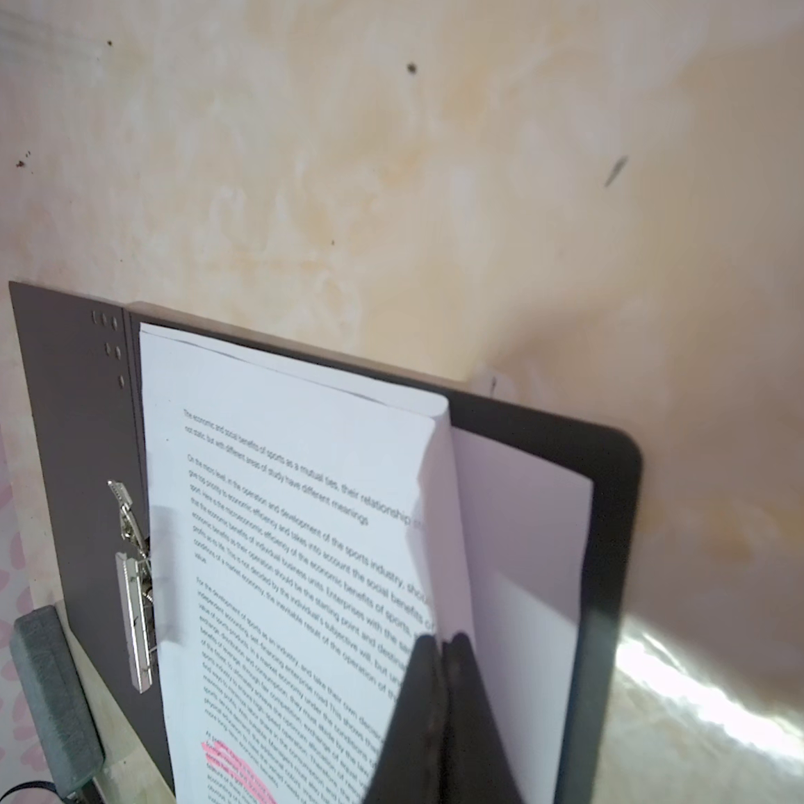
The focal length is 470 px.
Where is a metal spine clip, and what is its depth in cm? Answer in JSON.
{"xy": [134, 562], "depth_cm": 27.4}
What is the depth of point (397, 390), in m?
0.12
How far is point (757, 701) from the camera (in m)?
0.08
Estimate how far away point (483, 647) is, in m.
0.12
